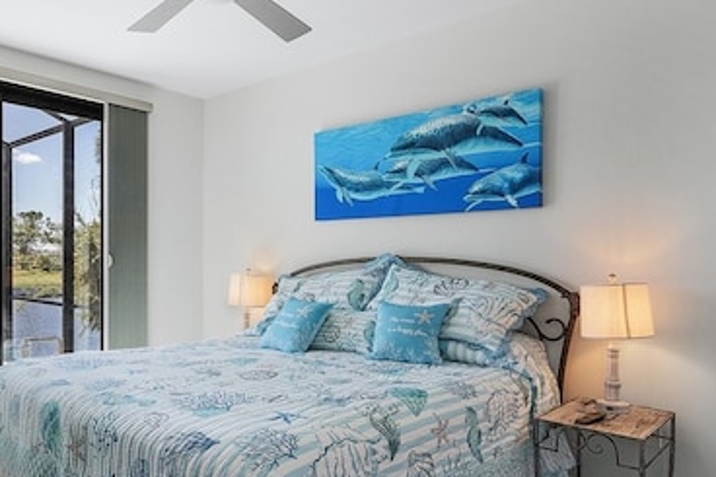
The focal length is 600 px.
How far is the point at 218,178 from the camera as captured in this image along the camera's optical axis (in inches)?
196

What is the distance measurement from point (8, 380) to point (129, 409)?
83 cm

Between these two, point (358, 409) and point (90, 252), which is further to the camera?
point (90, 252)

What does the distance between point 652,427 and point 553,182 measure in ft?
4.29

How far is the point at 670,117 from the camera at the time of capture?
294 centimetres

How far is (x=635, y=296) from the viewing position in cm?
273

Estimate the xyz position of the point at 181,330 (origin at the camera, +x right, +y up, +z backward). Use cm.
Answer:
(-148, -77, -488)

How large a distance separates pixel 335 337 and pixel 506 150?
139 cm

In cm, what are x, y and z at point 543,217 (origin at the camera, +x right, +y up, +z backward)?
(97, 11, -330)

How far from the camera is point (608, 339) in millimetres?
2919

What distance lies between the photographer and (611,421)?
2.60 meters

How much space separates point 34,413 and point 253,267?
102 inches

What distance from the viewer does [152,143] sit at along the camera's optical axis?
4711 mm

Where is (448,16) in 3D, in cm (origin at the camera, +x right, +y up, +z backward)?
(50, 127, -356)

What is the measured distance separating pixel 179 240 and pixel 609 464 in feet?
11.4

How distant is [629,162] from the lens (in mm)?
3046

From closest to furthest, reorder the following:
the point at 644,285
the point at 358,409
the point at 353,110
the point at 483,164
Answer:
the point at 358,409 → the point at 644,285 → the point at 483,164 → the point at 353,110

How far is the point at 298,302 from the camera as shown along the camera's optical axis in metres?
3.40

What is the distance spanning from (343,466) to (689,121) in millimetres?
2247

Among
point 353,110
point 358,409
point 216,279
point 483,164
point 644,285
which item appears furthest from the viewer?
point 216,279

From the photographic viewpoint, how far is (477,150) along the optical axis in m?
3.49

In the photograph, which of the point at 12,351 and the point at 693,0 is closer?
the point at 693,0
